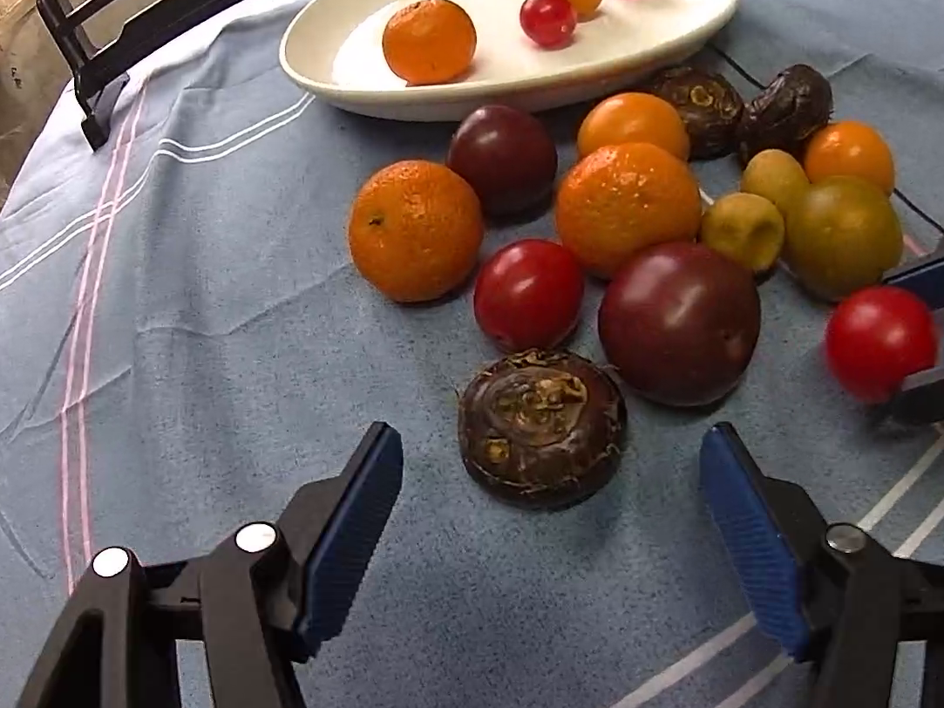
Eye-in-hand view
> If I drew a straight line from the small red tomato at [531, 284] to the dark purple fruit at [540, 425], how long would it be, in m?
0.038 meters.
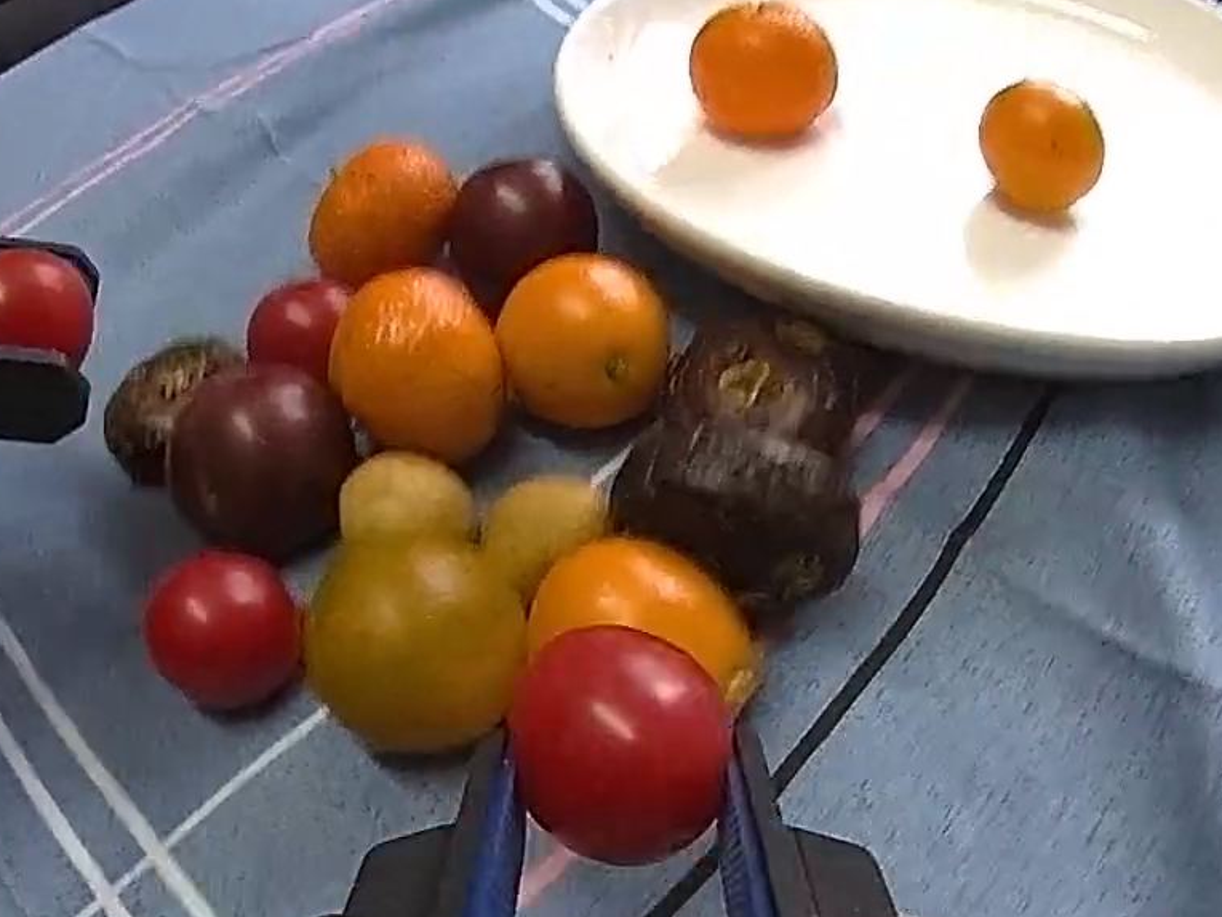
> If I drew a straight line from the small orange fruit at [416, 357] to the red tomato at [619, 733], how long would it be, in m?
0.112 meters.
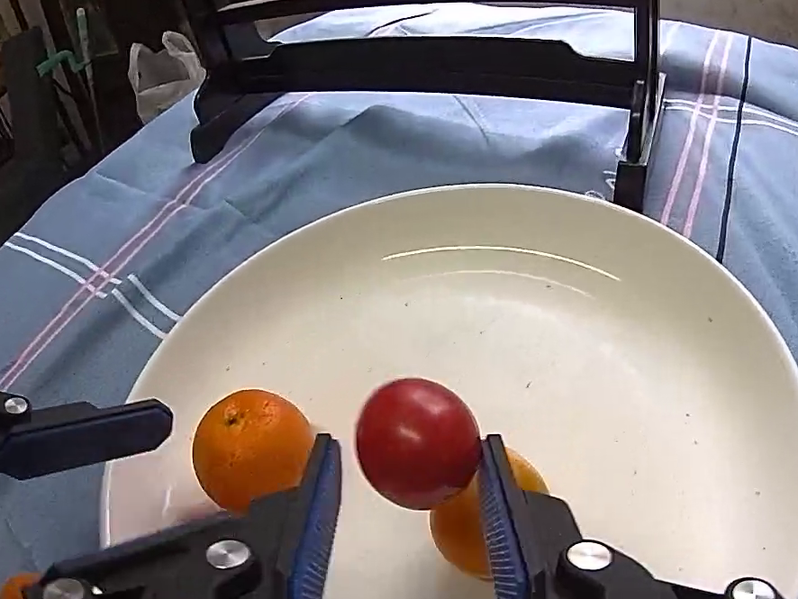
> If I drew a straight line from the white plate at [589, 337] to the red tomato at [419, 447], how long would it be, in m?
0.138 meters.
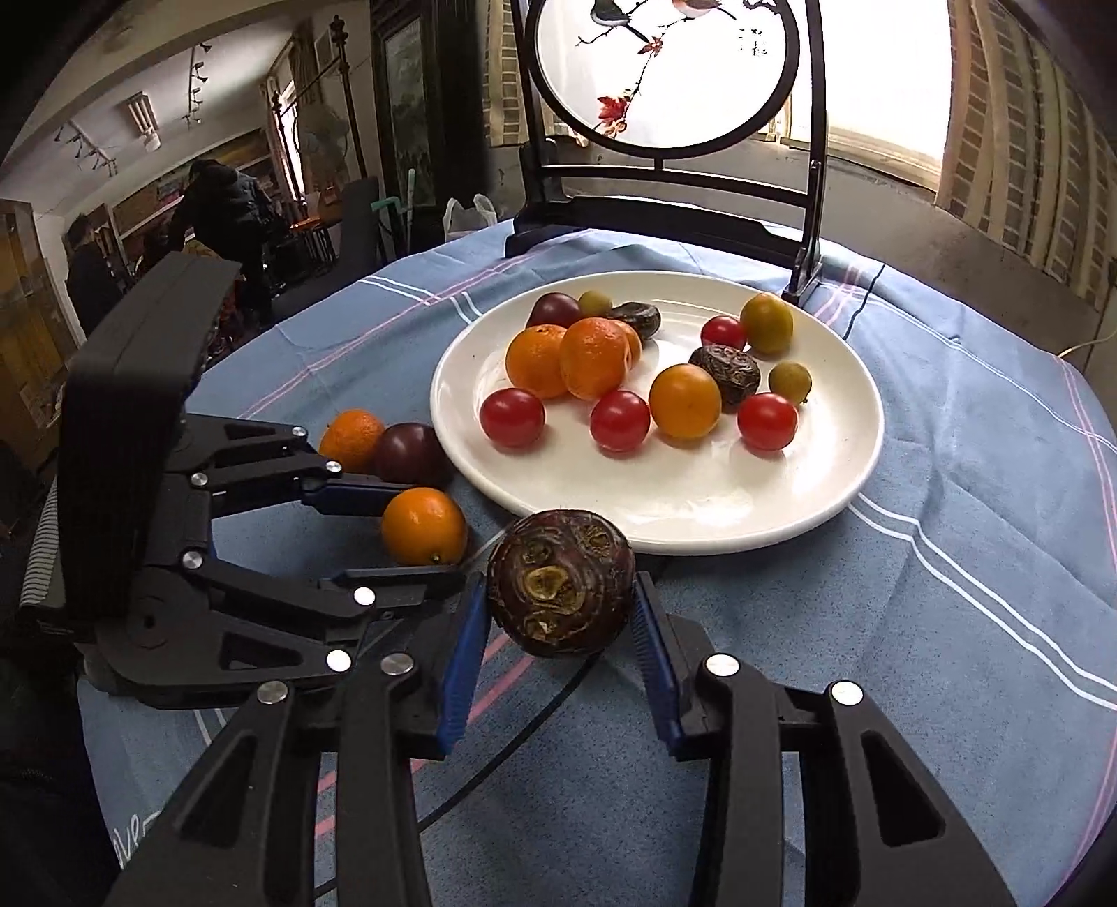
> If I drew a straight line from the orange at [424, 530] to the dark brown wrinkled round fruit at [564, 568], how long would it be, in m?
0.079 meters.
